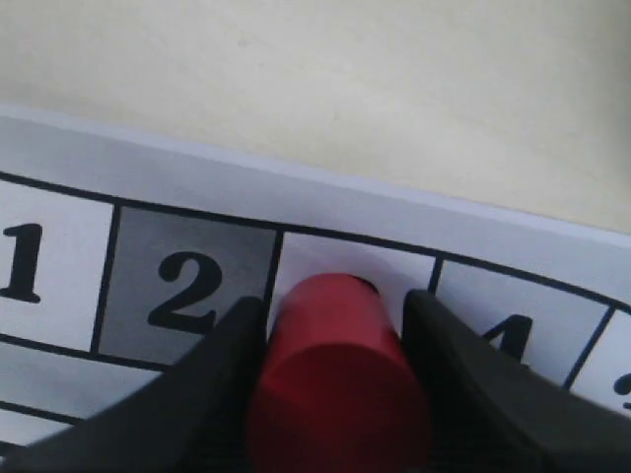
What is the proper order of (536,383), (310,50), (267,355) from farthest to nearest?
1. (310,50)
2. (267,355)
3. (536,383)

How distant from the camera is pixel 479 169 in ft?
0.45

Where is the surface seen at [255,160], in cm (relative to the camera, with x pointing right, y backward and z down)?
(-1.6, -13.4, -1.6)

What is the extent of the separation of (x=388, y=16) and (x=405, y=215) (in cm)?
5.4

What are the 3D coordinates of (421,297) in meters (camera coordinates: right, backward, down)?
(0.025, -0.112, 0.018)

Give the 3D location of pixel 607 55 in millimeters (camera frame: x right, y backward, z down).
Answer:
(80, -134, -45)

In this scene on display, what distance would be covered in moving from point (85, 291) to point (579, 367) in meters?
0.14

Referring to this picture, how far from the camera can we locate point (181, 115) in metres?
0.13

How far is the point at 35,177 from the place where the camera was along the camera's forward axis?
0.13m

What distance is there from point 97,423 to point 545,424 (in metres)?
0.06

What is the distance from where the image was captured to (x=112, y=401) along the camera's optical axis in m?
0.14

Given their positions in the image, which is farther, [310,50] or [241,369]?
[310,50]

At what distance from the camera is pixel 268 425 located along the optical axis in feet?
0.29

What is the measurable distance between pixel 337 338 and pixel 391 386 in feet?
0.04

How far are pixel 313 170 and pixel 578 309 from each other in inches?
3.38

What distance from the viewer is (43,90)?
0.13 meters

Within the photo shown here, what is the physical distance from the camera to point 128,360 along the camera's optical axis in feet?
0.46

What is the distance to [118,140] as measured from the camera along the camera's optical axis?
0.13 meters

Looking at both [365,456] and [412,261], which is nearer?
[365,456]

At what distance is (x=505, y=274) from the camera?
0.456 feet

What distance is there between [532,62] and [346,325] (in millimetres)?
91

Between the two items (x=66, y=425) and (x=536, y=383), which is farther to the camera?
(x=66, y=425)

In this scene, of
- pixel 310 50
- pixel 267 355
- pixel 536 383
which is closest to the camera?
pixel 536 383
